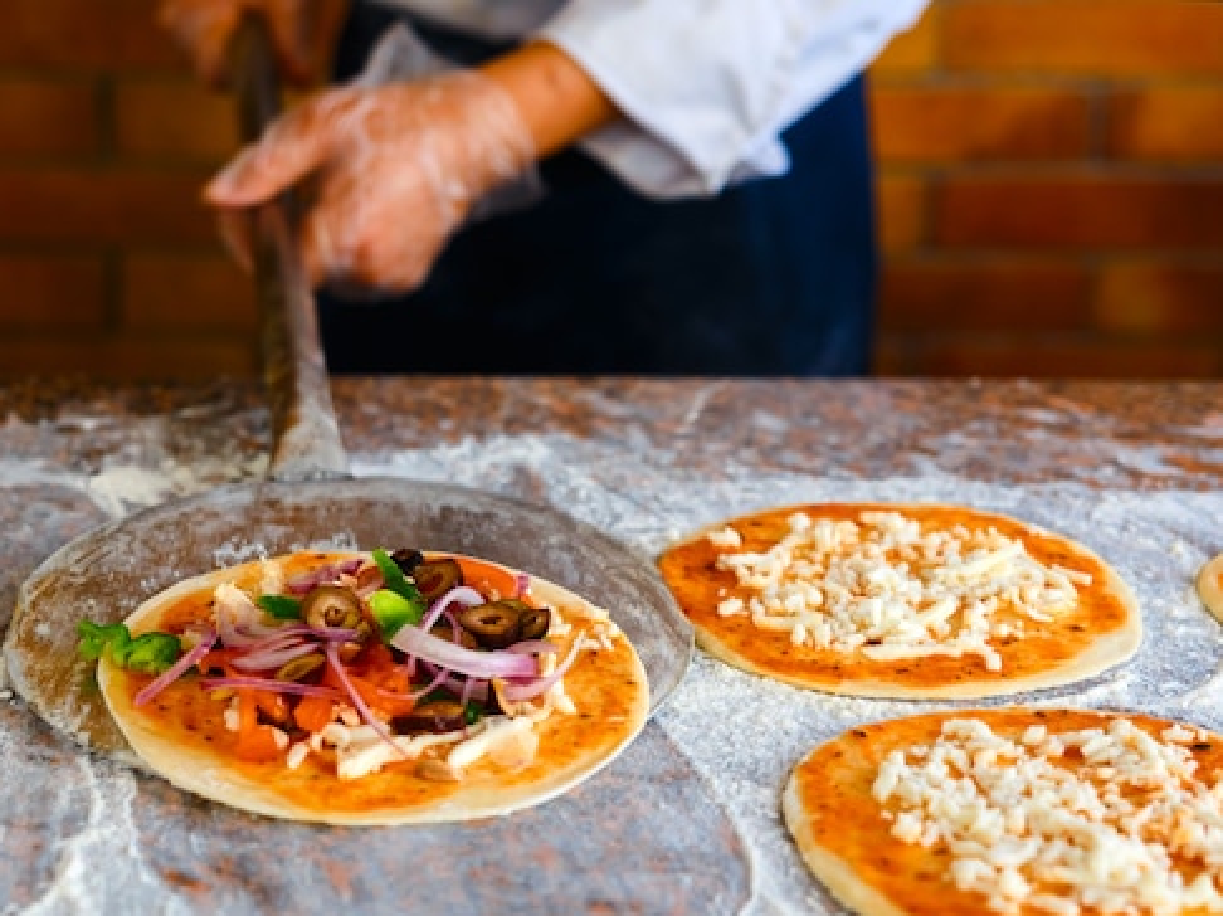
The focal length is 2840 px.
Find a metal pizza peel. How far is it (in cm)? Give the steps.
Pixel: (305, 504)
Edge pixels: (23, 585), (653, 564)
Apparent size = sqrt((653 - 23)^2 + (585 - 564)^2) = 630 px
Real size: about 33.3 cm
Distance from the camera = focal length * real size / apparent size = 2840 * 33.3 / 630 = 150.1 cm
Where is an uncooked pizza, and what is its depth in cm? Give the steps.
Pixel: (373, 685)
Edge pixels: (101, 680), (645, 695)
Apparent size = sqrt((645 - 101)^2 + (695 - 680)^2) = 544 px
Real size: about 25.3 cm
Distance from the camera = focal length * real size / apparent size = 2840 * 25.3 / 544 = 132.1 cm
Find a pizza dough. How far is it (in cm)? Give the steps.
Pixel: (406, 773)
Edge pixels: (109, 708), (647, 713)
Apparent size = sqrt((647 - 109)^2 + (713 - 708)^2) = 538 px
Real size: about 24.7 cm
Distance from the camera = focal length * real size / apparent size = 2840 * 24.7 / 538 = 130.4 cm
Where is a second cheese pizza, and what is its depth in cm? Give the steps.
Pixel: (902, 600)
Edge pixels: (665, 580), (1138, 620)
Apparent size = sqrt((1138 - 665)^2 + (620 - 580)^2) = 475 px
Real size: about 24.2 cm
Distance from the camera = focal length * real size / apparent size = 2840 * 24.2 / 475 = 144.7 cm
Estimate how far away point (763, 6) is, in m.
1.73
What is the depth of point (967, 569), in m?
1.47
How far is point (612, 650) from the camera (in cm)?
138.9
